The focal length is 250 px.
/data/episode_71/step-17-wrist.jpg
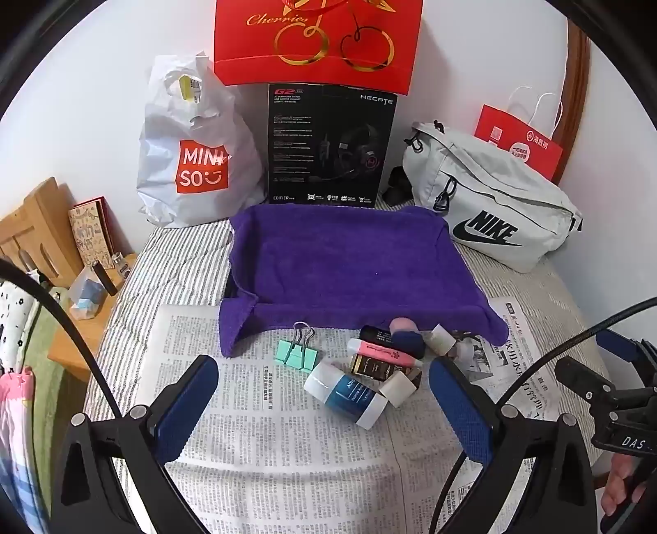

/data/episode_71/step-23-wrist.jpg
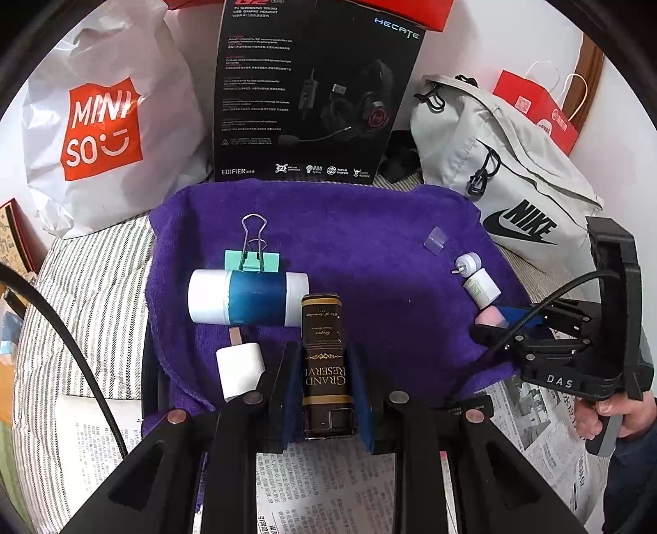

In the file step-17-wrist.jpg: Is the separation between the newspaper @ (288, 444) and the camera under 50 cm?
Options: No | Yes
Yes

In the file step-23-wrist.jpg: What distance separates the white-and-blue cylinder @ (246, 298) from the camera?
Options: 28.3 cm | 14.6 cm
14.6 cm

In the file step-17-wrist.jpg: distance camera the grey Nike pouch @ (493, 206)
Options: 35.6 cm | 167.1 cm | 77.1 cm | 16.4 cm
35.6 cm

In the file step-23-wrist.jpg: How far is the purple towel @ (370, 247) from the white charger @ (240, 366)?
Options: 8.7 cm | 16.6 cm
16.6 cm

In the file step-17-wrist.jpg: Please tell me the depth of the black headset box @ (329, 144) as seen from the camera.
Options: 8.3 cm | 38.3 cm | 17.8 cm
38.3 cm

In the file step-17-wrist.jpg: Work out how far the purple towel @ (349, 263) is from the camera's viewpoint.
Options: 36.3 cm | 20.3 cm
36.3 cm

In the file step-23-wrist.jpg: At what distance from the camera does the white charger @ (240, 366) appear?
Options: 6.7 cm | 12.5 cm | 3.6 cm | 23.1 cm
12.5 cm

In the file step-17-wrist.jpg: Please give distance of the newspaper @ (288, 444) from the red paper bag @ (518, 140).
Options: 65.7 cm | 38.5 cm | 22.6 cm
65.7 cm

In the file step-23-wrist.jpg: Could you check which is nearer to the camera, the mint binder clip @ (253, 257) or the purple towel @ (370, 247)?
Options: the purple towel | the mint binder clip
the mint binder clip

